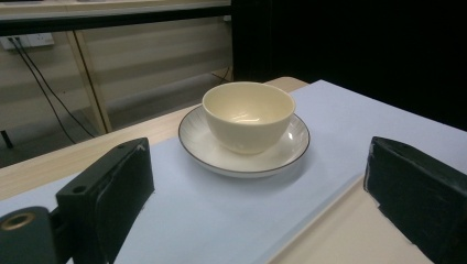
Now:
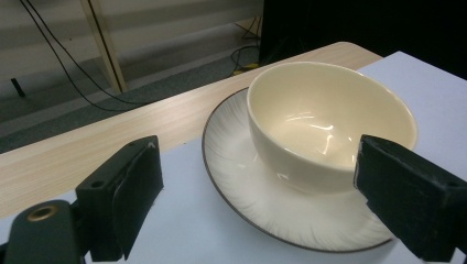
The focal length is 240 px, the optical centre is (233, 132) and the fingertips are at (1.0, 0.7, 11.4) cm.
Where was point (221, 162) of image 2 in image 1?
[192, 144]
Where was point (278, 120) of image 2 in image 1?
[226, 117]
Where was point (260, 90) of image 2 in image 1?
[212, 98]
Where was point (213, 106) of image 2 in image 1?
[185, 113]
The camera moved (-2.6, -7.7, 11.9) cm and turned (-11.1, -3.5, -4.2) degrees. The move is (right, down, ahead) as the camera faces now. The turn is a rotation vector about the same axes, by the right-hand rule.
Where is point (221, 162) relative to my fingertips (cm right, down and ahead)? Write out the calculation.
In image 1: (192, 144)
Lens distortion: small
With the camera's turn undone = (192, 144) rotated by (11.1, 3.5, 4.2) degrees = (208, 95)
Shift in y = 95 - 162 = -67 px
Pixels from centre = 95 - 132 = -37 px
Depth = (focal length * move down - pixels from centre * move ahead) / shift = (240 * (-7.7) - (-37) * 11.9) / (-67) = (-1848 - (-440.3)) / (-67) = -1407.7 / (-67) = 21.0 cm
Right of the camera = (x - centre x) * depth / focal length = (221 - 233) * 21.0 / 240 = -1.1 cm
Down from the camera = (y - centre y) * depth / focal length = (162 - 132) * 21.0 / 240 = 2.6 cm
Offset = (right, down, depth) - fingertips = (-1.1, 2.6, 21.0) - (1.0, 0.7, 11.4) = (-2.1, 1.9, 9.6) cm
Would closing now pinch that exact spot? no
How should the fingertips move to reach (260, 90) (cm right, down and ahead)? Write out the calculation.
In image 1: (212, 98)
Lens distortion: small
With the camera's turn undone = (212, 98) rotated by (11.1, 3.5, 4.2) degrees = (231, 48)
Shift in y = 48 - 90 = -42 px
Pixels from centre = 48 - 132 = -84 px
Depth = (focal length * move down - pixels from centre * move ahead) / shift = (240 * (-7.7) - (-84) * 11.9) / (-42) = (-1848 - (-999.6)) / (-42) = -848.4 / (-42) = 20.2 cm
Right of the camera = (x - centre x) * depth / focal length = (260 - 233) * 20.2 / 240 = 2.3 cm
Down from the camera = (y - centre y) * depth / focal length = (90 - 132) * 20.2 / 240 = -3.5 cm
Offset = (right, down, depth) - fingertips = (2.3, -3.5, 20.2) - (1.0, 0.7, 11.4) = (1.3, -4.2, 8.8) cm
Would closing now pinch that exact spot? no
